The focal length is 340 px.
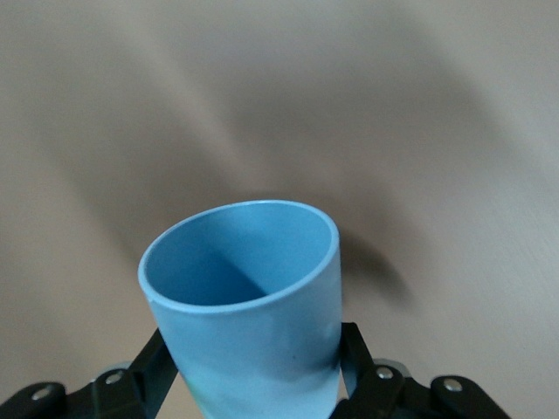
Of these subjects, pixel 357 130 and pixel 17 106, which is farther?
pixel 17 106

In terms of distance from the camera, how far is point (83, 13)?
0.671 feet

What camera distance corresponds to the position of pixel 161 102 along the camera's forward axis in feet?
0.643

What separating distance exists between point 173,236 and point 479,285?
136 mm

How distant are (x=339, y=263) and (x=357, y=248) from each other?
0.055 meters

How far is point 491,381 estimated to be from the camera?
0.157m

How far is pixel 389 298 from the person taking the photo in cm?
16.8

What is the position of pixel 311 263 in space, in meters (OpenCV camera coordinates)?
(0.012, 0.022, 0.142)

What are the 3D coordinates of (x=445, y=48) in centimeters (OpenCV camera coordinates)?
(6.8, -6.8, 13.9)

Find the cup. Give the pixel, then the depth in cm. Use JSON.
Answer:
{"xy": [249, 305], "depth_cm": 9.4}

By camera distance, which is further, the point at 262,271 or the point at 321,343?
the point at 262,271

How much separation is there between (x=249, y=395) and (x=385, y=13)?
0.160m

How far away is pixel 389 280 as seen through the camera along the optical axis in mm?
166

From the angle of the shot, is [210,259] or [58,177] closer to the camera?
[210,259]

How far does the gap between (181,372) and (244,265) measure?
0.050 metres

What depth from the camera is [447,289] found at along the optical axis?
0.514ft

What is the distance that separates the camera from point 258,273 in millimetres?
156

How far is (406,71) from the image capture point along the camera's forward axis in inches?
5.76
